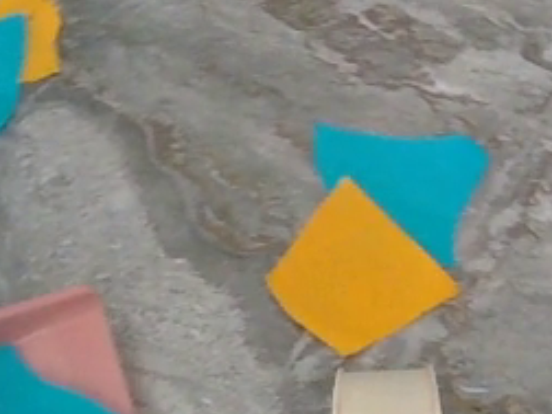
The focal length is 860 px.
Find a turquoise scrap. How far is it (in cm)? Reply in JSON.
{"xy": [419, 178], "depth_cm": 34.8}
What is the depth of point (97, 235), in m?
0.338
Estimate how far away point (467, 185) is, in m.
0.346
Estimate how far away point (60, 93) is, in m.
0.376
